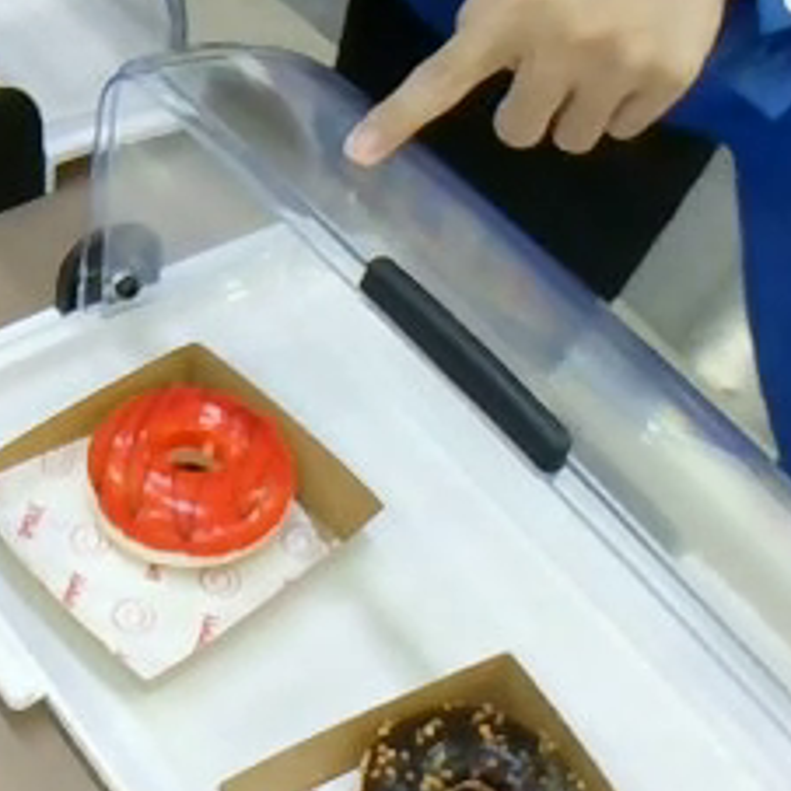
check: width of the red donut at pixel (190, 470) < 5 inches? Yes.
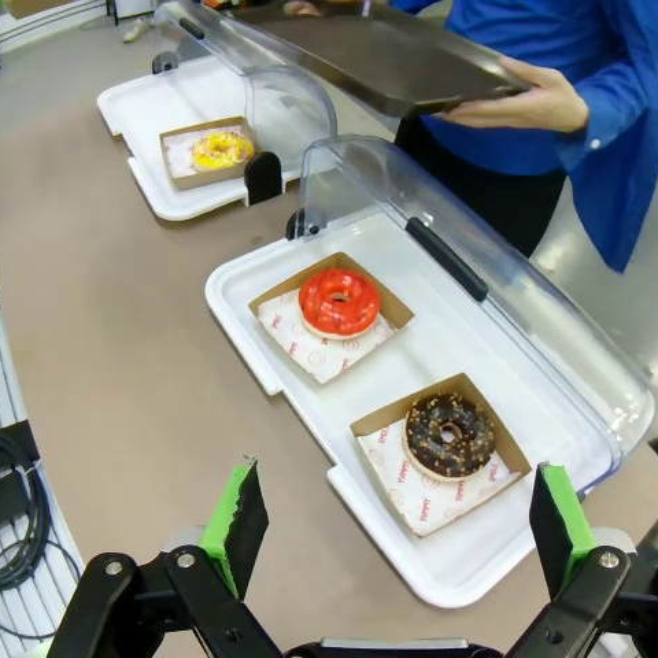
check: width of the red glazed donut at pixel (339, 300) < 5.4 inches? Yes.
